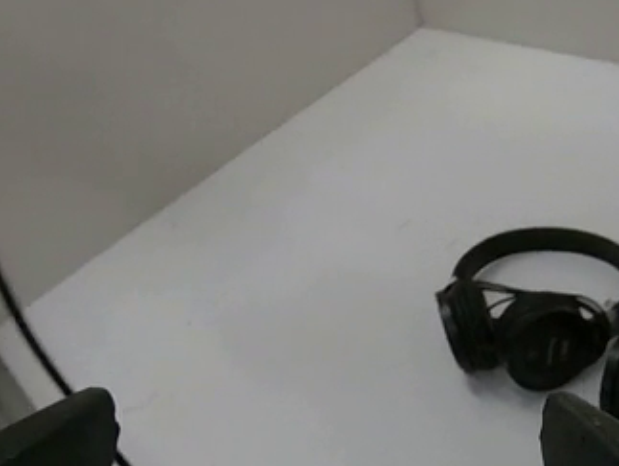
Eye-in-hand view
The distance from the camera to point column 160, row 265 exceeds that to point column 119, row 407 by 158 mm.
Straight-line distance, point column 282, row 29 to point column 119, row 407: 509 mm.
The photo places point column 449, row 60 at a depth of 970 mm.
